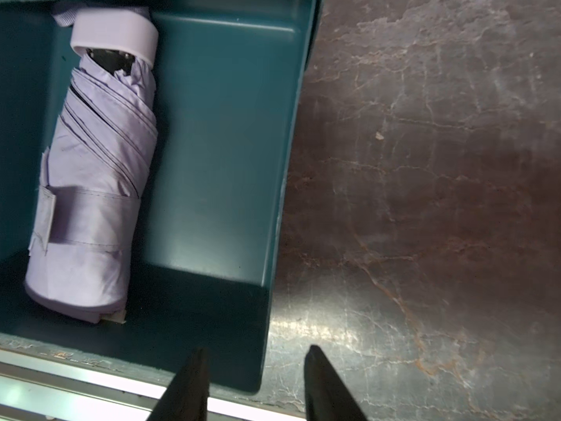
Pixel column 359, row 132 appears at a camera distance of 188 mm.
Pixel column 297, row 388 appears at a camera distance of 184 mm.
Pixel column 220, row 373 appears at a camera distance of 124 mm.
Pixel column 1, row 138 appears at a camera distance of 143 mm.
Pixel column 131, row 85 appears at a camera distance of 147 mm.
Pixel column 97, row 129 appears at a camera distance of 143 mm.
